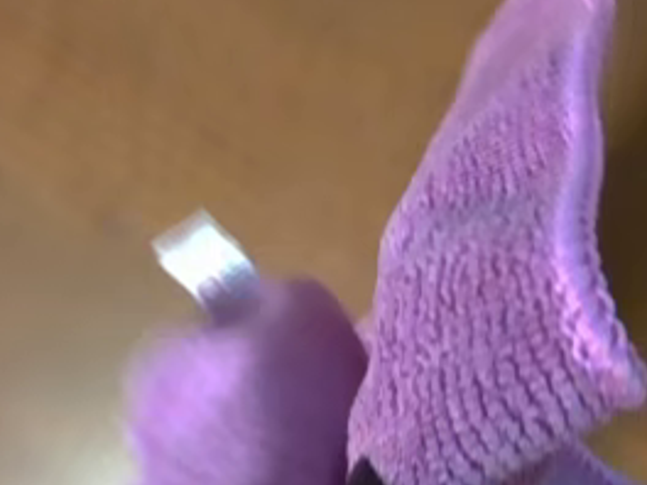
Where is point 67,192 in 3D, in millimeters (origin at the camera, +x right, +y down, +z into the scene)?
(-129, -26, 423)

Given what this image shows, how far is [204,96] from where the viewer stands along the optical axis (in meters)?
0.41

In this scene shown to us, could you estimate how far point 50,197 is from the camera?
42.5 cm

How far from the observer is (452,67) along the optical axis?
0.38m

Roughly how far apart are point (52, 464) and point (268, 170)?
0.17m

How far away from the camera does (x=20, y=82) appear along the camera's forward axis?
0.44 metres

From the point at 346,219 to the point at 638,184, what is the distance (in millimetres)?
136

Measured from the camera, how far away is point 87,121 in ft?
1.40

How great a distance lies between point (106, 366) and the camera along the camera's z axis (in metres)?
0.40

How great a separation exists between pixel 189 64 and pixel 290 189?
0.09 meters

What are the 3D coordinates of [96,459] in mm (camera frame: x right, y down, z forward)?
(-106, 103, 393)

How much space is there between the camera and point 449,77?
0.38 m

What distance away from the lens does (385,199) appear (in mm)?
377

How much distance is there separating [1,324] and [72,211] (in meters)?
0.07

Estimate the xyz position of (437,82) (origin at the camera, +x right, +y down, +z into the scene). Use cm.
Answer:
(5.6, -7.8, 38.1)

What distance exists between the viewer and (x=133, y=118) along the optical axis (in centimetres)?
42.1

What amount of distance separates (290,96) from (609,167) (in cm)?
15.9
